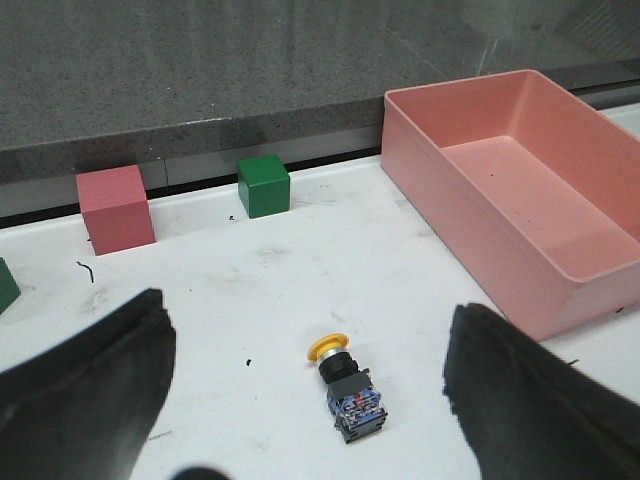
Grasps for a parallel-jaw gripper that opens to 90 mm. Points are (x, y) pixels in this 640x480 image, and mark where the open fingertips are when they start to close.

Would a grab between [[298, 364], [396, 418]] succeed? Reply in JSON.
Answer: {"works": true}

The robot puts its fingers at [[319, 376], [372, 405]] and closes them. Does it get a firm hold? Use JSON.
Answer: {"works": false, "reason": "too_narrow"}

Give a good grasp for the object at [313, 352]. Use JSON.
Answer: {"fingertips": [[312, 403], [377, 377]]}

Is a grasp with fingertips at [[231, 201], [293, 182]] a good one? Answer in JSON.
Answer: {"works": true}

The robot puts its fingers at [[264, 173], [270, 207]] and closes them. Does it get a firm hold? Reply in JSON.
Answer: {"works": false, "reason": "blocked"}

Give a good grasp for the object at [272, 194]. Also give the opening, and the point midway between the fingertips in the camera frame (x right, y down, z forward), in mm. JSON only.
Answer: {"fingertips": [[233, 196], [291, 184]], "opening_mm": 69, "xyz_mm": [-66, -31, 560]}

